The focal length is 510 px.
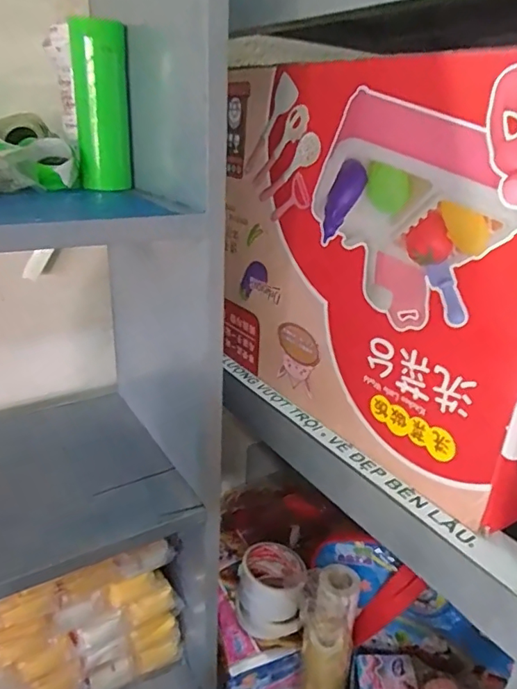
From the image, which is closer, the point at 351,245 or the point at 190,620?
the point at 351,245

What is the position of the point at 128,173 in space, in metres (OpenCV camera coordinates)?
(-0.140, -0.185, 0.551)

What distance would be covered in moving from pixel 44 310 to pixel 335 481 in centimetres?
45.5

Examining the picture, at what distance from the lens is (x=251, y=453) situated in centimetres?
104.2

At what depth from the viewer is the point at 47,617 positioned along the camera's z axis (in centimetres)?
54.3

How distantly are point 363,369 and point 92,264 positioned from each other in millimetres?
393

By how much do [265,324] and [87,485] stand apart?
26.3cm

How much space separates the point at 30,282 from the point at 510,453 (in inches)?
22.82

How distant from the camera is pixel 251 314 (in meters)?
0.60

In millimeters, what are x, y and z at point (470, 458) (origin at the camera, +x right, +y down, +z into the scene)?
(161, 86, 388)

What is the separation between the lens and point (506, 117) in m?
0.32

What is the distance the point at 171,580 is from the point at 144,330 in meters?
0.35

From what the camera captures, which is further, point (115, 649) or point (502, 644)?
point (115, 649)

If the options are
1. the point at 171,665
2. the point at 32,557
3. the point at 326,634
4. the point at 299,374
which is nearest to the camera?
the point at 32,557

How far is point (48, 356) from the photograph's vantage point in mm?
668

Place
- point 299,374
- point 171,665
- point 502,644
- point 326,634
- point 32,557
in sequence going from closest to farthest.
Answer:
point 502,644 → point 32,557 → point 299,374 → point 326,634 → point 171,665

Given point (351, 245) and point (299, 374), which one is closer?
point (351, 245)

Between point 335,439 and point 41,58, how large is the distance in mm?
507

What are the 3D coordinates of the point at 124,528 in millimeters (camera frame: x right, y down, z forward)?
(-131, 181, 501)

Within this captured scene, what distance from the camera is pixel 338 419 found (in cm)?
50.6

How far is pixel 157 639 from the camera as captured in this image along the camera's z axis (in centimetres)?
65.9

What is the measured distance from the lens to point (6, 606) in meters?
0.51

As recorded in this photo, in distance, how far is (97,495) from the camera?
0.54 metres
